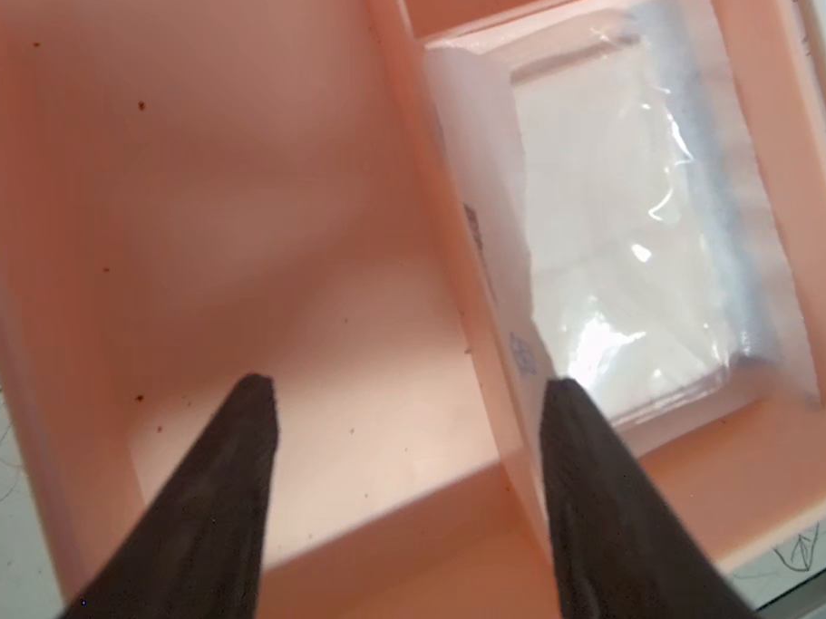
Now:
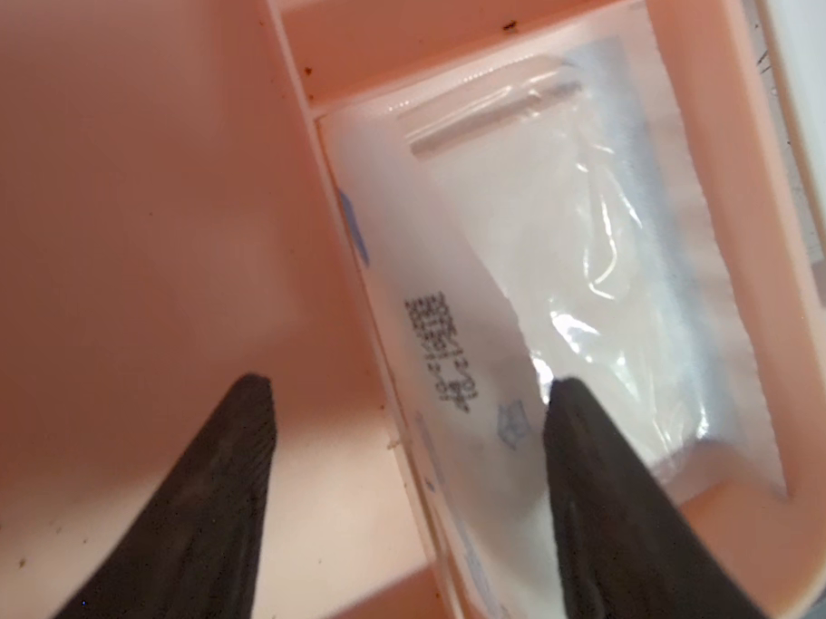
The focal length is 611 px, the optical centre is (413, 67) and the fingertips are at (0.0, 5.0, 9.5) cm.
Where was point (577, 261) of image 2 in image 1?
[637, 188]
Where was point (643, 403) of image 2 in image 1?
[693, 321]
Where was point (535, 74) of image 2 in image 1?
[603, 25]
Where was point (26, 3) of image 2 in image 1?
out of view
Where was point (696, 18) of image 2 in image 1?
out of view
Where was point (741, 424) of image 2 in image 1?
[779, 342]
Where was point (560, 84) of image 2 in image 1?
[624, 34]
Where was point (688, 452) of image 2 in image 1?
[732, 368]
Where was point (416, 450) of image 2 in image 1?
[489, 355]
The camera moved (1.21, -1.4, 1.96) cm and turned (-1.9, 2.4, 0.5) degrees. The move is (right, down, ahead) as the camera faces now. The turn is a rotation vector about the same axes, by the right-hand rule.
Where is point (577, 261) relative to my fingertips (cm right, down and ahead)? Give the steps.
Same point in image 1: (637, 188)
Lens distortion: small
With the camera's turn undone = (637, 188) rotated by (1.9, -2.4, -0.5) degrees = (608, 164)
Shift in y = 164 - 261 = -97 px
Pixels from centre = 164 - 67 = 97 px
Depth = (focal length × move down - pixels from centre × move ahead) / shift = (611 × (-1.4) - 97 × 1.96) / (-97) = (-855.4 - 190.12) / (-97) = -1045.52 / (-97) = 10.8 cm
Right of the camera ≈ 2.9 cm
Down from the camera ≈ 3.2 cm
Offset = (right, down, depth) - fingertips = (2.9, 3.2, 10.8) - (0.0, 5.0, 9.5) = (2.9, -1.8, 1.3) cm
Is that point where the fingertips would close? no
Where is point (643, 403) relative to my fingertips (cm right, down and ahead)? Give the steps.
Same point in image 1: (693, 321)
Lens distortion: small
With the camera's turn undone = (693, 321) rotated by (1.9, -2.4, -0.5) degrees = (661, 291)
Shift in y = 291 - 403 = -112 px
Pixels from centre = 291 - 67 = 224 px
Depth = (focal length × move down - pixels from centre × move ahead) / shift = (611 × (-1.4) - 224 × 1.96) / (-112) = (-855.4 - 439.04) / (-112) = -1294.44 / (-112) = 11.6 cm
Right of the camera ≈ 4.3 cm
Down from the camera ≈ 6.1 cm
Offset = (right, down, depth) - fingertips = (4.3, 6.1, 11.6) - (0.0, 5.0, 9.5) = (4.3, 1.1, 2.1) cm
Is that point where the fingertips would close? maybe
